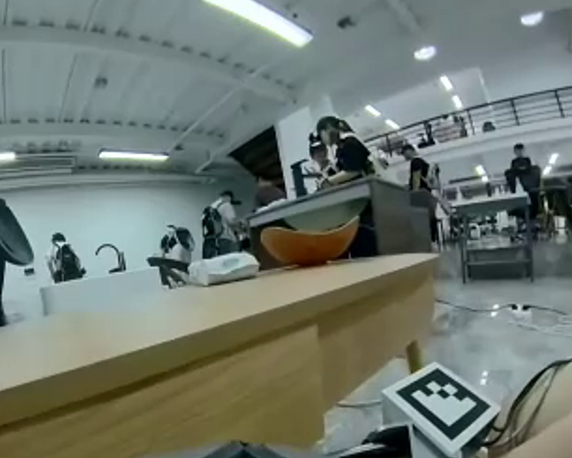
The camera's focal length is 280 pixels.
From the camera, how far is the point at (44, 104) in m?
Answer: The point at (44, 104) lies at roughly 2.78 metres from the camera.
For this image, is the point at (383, 216) less than 2 metres away from the camera?
Answer: Yes
Based on this photo, what's the distance between the point at (156, 61) and the point at (44, 104) in m?
Answer: The real-world distance between the point at (156, 61) and the point at (44, 104) is approximately 1.63 metres.
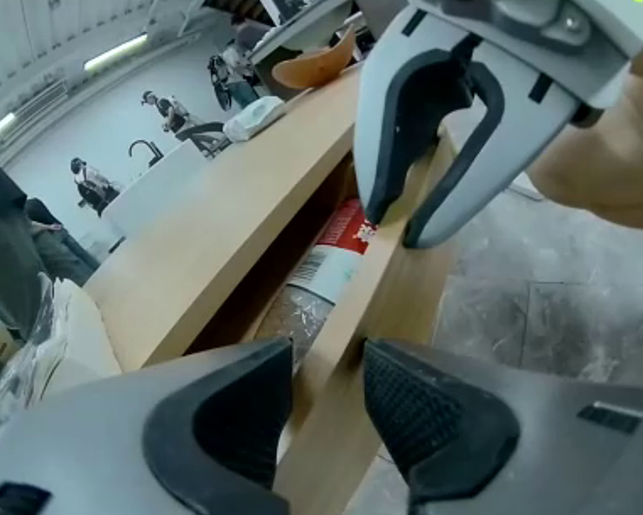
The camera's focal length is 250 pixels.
From the camera, how far is the point at (535, 301) in m?
Answer: The point at (535, 301) lies at roughly 0.42 metres from the camera.
For this image, is the point at (289, 200) less than 0.08 metres away from the camera?
Answer: No
Based on this photo, what's the distance between the point at (289, 200) and the point at (203, 196) in m?
Answer: The real-world distance between the point at (289, 200) and the point at (203, 196) is approximately 0.20 metres.
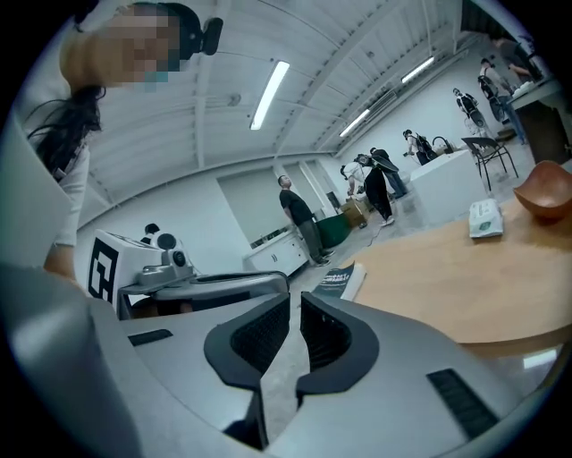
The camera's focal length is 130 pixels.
From the camera, how far is the point at (368, 239) in m?
Answer: The point at (368, 239) lies at roughly 2.09 metres from the camera.
For this image, is the point at (262, 206) less than 1.6 metres away from the camera?
Answer: No
Based on this photo, what's the distance between the point at (392, 293) and the point at (185, 140) in m?
Answer: The real-world distance between the point at (392, 293) and the point at (185, 140) is approximately 2.97 metres.
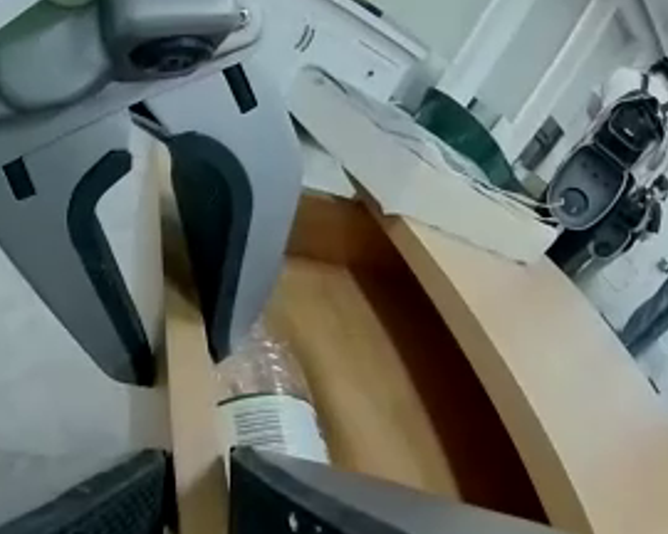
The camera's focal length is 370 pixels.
From the camera, how far is the point at (194, 275) in m?
Answer: The point at (194, 275) lies at roughly 0.14 metres from the camera.
For this image, is the point at (478, 90) less than 8 metres away from the camera?
Answer: Yes
Based on this photo, what's the distance between the point at (124, 325) and the point at (523, 288) in m?
Answer: The real-world distance between the point at (124, 325) and the point at (523, 288) is approximately 0.31 metres.
